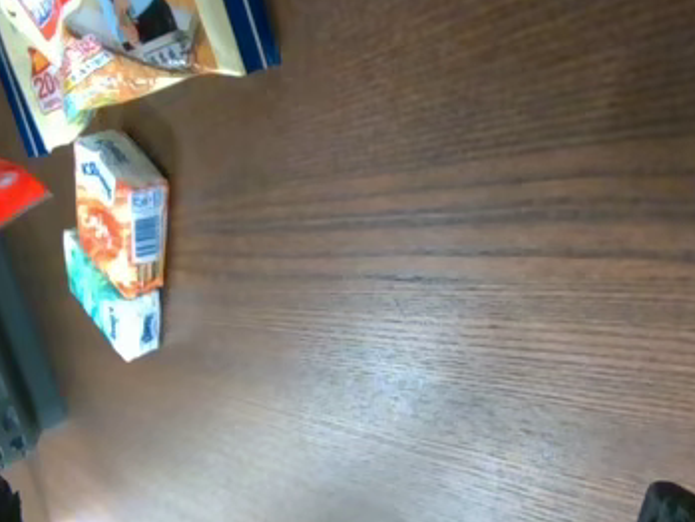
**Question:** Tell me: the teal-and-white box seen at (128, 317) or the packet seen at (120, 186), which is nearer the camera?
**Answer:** The packet

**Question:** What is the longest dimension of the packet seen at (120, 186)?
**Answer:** About 8.6 centimetres

